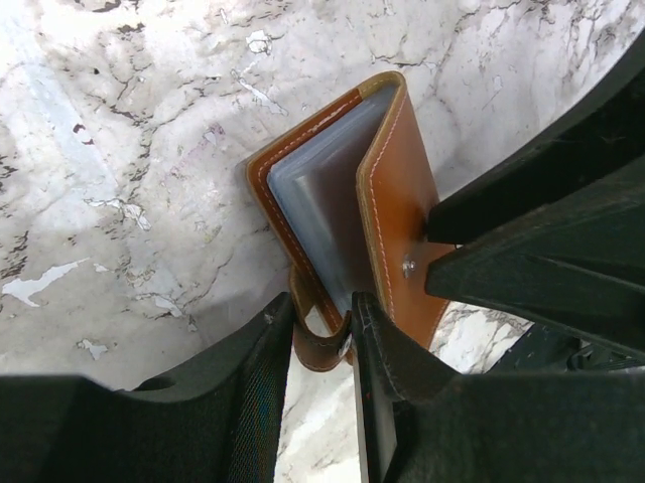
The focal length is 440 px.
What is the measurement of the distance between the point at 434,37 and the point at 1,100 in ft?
0.51

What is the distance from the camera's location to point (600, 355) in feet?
1.11

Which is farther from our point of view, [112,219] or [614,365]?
[614,365]

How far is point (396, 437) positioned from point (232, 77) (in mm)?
124

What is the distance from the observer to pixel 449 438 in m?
0.04

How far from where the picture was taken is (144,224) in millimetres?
136

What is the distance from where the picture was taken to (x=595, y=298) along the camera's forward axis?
136 mm

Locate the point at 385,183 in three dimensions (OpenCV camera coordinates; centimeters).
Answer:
(1.9, -1.8, 13.2)

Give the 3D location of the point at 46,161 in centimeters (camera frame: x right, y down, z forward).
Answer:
(-7.3, -2.1, 11.9)

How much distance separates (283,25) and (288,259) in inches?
3.21

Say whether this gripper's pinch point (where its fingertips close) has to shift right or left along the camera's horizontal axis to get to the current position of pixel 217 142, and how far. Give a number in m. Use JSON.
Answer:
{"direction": "left", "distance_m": 0.034}

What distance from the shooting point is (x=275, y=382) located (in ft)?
0.35

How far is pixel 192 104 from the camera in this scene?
0.14 m

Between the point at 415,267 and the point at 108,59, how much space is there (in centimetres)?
11.7

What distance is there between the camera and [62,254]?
125 millimetres

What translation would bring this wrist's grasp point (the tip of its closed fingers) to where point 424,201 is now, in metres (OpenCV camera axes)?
(0.040, -0.036, 0.021)

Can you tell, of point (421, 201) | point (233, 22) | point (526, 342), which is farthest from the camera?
point (526, 342)

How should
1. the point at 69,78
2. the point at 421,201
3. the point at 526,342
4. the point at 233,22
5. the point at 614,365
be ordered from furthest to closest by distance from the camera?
the point at 614,365 → the point at 526,342 → the point at 421,201 → the point at 233,22 → the point at 69,78

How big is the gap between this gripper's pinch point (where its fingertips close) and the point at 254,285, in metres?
0.03

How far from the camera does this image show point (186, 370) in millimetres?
82

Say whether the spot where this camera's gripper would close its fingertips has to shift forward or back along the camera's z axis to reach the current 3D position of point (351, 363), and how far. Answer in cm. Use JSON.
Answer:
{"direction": "forward", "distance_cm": 3.6}

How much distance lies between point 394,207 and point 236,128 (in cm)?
5.8

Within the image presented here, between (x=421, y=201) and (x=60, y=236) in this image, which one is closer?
(x=60, y=236)

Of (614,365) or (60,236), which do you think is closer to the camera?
(60,236)

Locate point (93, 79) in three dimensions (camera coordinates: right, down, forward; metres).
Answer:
(-0.062, -0.044, 0.120)

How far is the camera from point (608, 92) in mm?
140

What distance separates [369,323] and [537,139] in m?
0.10
